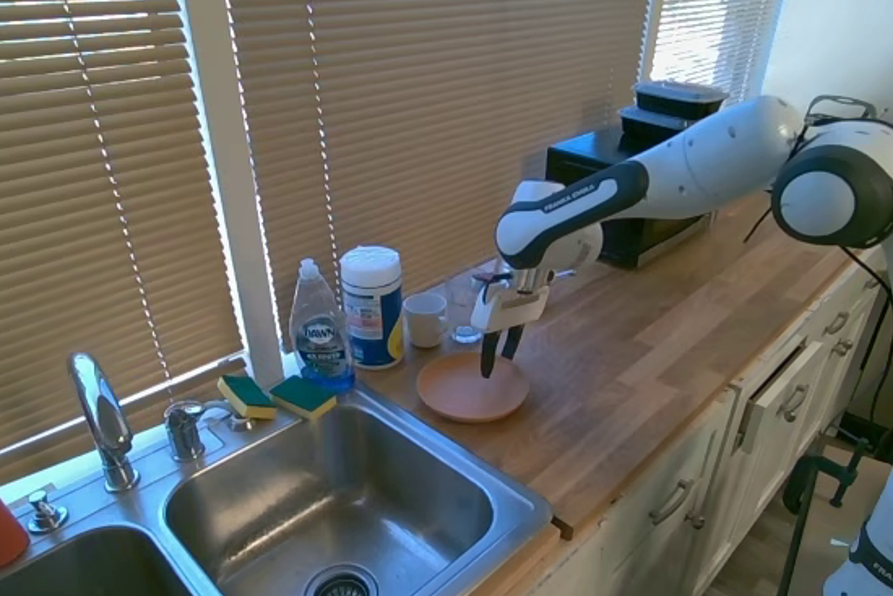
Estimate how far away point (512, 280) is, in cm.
108.8
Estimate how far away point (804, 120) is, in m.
0.744
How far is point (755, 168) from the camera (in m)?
0.758
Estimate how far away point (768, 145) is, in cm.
73.8
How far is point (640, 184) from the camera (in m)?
0.825
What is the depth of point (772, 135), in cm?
73.3
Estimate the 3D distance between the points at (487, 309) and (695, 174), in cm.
38.2
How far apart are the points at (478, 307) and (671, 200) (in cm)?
35.5
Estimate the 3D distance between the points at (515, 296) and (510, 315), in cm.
3.5
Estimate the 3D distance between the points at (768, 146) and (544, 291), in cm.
49.9
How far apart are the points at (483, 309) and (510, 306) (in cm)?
6.7
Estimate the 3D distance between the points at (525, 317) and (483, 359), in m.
0.109
